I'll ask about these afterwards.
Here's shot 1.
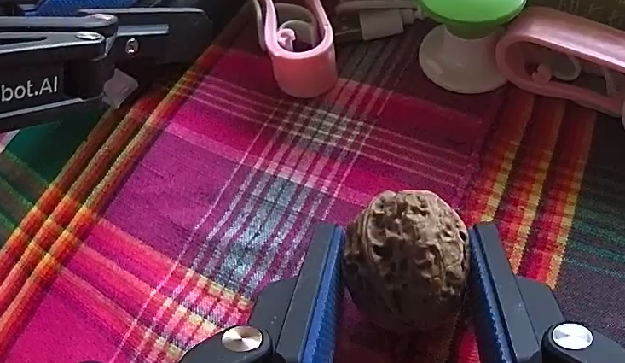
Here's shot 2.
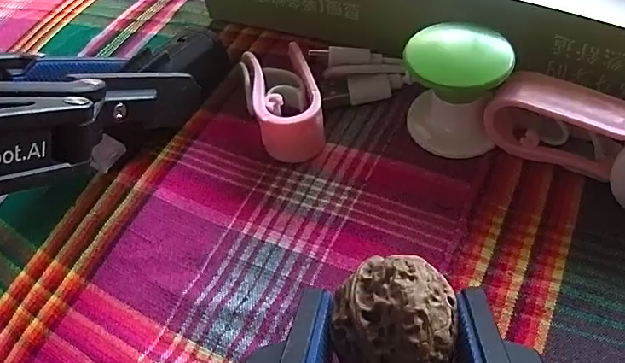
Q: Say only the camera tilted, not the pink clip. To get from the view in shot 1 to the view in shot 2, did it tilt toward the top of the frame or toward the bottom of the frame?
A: Toward the top of the frame
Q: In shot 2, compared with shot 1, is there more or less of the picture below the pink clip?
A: Less
